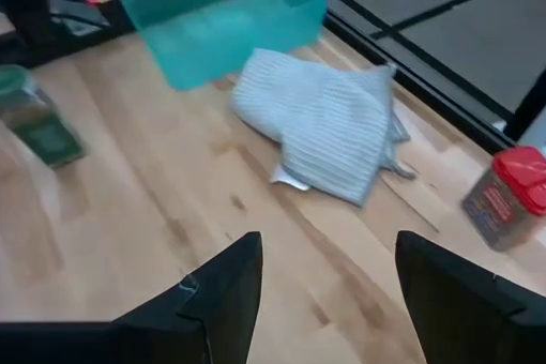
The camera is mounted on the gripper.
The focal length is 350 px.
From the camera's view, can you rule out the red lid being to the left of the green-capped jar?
yes
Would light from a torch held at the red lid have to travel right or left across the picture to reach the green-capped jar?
left
